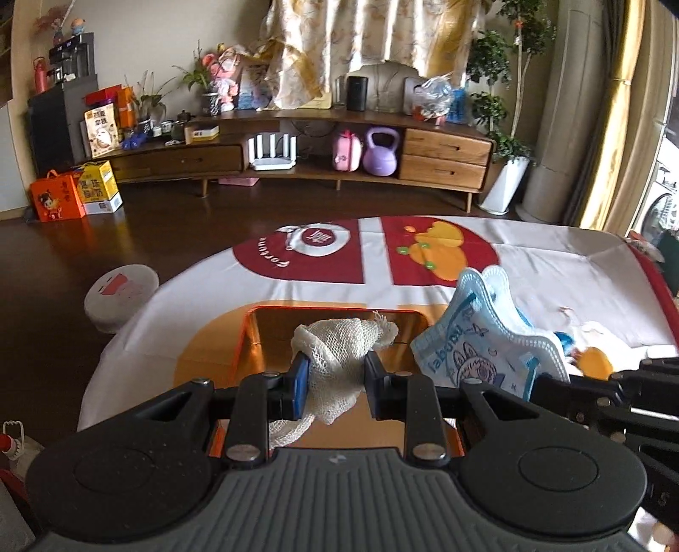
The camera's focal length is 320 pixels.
Operator: What's the camera's distance to the orange tin at (255,340) in cm?
Robot: 33.2 cm
Operator: So how far is pixel (516,254) from the orange tin at (255,340) in cm?
Robot: 49.2 cm
Operator: Does pixel (434,301) fall at a range of less than 19 cm from the camera? (Y/N)
Robot: N
Operator: Along the viewing direction, how far away is pixel (516,254) in cm?
Robot: 53.8 cm
Operator: Camera distance of pixel (355,161) in cm?
Robot: 161.9 cm
Operator: How far does the camera sit from pixel (140,245) in cm?
Robot: 135.7 cm
Operator: Is pixel (131,376) farther from the camera than pixel (246,522)? (Y/N)
Robot: Y
